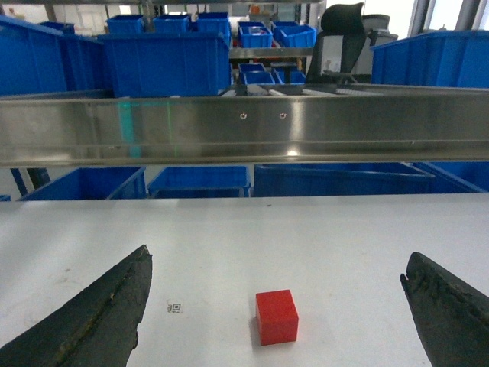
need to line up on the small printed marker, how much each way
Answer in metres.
Left by 0.094 metres, down by 0.210 metres
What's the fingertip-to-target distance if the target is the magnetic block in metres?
0.204 metres
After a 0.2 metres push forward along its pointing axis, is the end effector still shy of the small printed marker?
No
